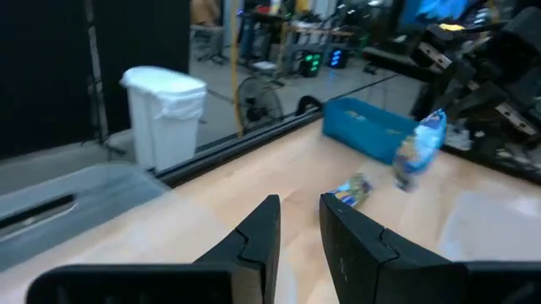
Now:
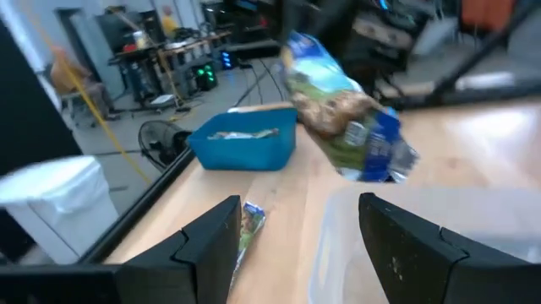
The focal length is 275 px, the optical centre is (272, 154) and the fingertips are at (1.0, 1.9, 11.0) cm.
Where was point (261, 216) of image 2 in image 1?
[370, 188]
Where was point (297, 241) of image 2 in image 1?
[397, 218]
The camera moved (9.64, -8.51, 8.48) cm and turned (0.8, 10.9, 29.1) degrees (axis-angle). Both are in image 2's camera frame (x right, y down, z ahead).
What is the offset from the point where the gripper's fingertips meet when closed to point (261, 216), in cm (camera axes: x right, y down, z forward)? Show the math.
Same point in image 1: (370, 188)
Lens distortion: small
Corrected for the turn = (370, 188) rotated by (-0.8, -10.9, -29.1) degrees = (321, 153)
Parallax in y = 153 - 216 = -63 px
Pixels from centre = 153 - 154 = -1 px
Depth = (focal length * move down - pixels from centre * move ahead) / parallax = (275 * (-8.51) - (-1) * 8.48) / (-63) = (-2340.25 - (-8.48)) / (-63) = -2331.77 / (-63) = 37.0 cm
Right of the camera = (x - centre x) * depth / focal length = (261 - 272) * 37.0 / 275 = -1.5 cm
Down from the camera = (y - centre y) * depth / focal length = (216 - 154) * 37.0 / 275 = 8.3 cm
Offset = (right, down, depth) - fingertips = (-1.5, 8.3, 37.0) - (1.0, 1.9, 11.0) = (-2.5, 6.4, 26.0) cm
Is that point where the fingertips would close? no
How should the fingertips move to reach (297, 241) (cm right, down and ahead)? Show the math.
Same point in image 1: (397, 218)
Lens distortion: small
Corrected for the turn = (397, 218) rotated by (-0.8, -10.9, -29.1) degrees = (355, 165)
Parallax in y = 165 - 241 = -76 px
Pixels from centre = 165 - 154 = 11 px
Depth = (focal length * move down - pixels from centre * move ahead) / parallax = (275 * (-8.51) - 11 * 8.48) / (-76) = (-2340.25 - 93.28) / (-76) = -2433.53 / (-76) = 32.0 cm
Right of the camera = (x - centre x) * depth / focal length = (297 - 272) * 32.0 / 275 = 2.9 cm
Down from the camera = (y - centre y) * depth / focal length = (241 - 154) * 32.0 / 275 = 10.1 cm
Offset = (right, down, depth) - fingertips = (2.9, 10.1, 32.0) - (1.0, 1.9, 11.0) = (1.9, 8.2, 21.0) cm
Is that point where the fingertips would close? no
